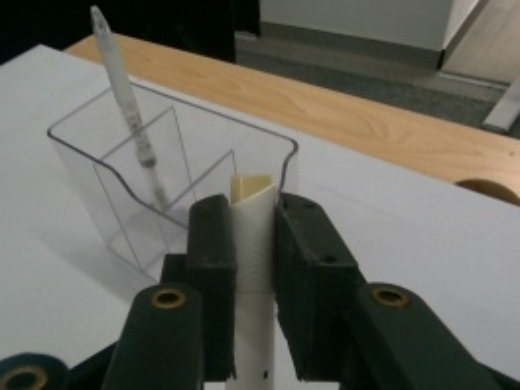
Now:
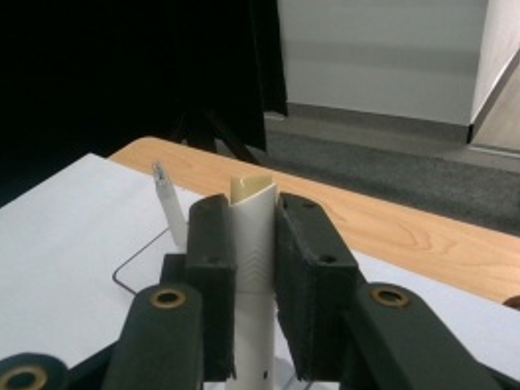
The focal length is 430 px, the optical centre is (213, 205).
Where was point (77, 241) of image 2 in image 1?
[24, 129]
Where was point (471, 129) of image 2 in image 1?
[443, 54]
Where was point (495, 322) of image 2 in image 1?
[441, 198]
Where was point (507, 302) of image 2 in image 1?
[455, 183]
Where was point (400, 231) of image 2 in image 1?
[359, 122]
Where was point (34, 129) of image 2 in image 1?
out of view
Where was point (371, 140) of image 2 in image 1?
[343, 64]
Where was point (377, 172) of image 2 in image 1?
hidden
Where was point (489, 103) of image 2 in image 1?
[463, 29]
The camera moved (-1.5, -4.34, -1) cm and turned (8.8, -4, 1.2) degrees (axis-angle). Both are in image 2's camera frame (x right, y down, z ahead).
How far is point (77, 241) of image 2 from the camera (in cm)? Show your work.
Same point in image 1: (24, 129)
Lens distortion: small
Without the rotation = (24, 129) rotated by (-8.8, 4, -1.2) degrees = (60, 200)
Shift in y = 200 - 241 = -41 px
Pixels from centre = 200 - 205 = -5 px
Depth = (focal length × move down - pixels from centre × move ahead) / shift = (430 × (-4.34) - (-5) × (-1)) / (-41) = (-1866.2 - 5) / (-41) = -1871.2 / (-41) = 45.6 cm
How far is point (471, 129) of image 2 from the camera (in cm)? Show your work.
Same point in image 1: (443, 54)
Lens distortion: small
Without the rotation = (443, 54) rotated by (-8.8, 4, -1.2) degrees = (470, 116)
Shift in y = 116 - 129 = -13 px
Pixels from centre = 116 - 205 = -89 px
Depth = (focal length × move down - pixels from centre × move ahead) / shift = (430 × (-4.34) - (-89) × (-1)) / (-13) = (-1866.2 - 89) / (-13) = -1955.2 / (-13) = 150.4 cm
